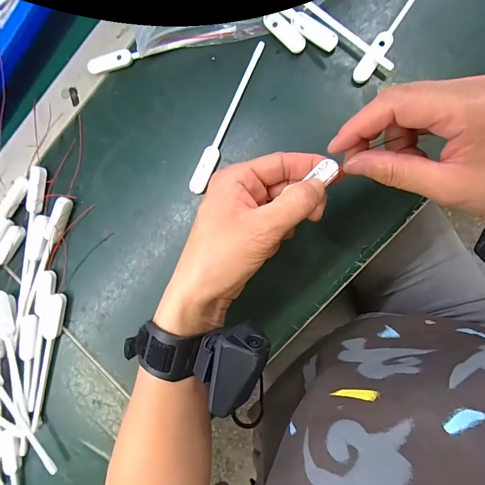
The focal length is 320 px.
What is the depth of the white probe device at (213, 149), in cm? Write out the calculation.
Opposite edges: (264, 41), (194, 193)
Real size ≈ 15.3 cm
Apparent size = √((264 - 194)² + (193 - 41)²) = 167 px
Depth = focal length × real size / apparent size = 320 × 15.3 / 167 = 29.3 cm
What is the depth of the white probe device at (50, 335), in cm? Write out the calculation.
Opposite edges: (57, 293), (34, 432)
Real size ≈ 14.1 cm
Apparent size = √((57 - 34)² + (432 - 293)²) = 141 px
Depth = focal length × real size / apparent size = 320 × 14.1 / 141 = 32.0 cm
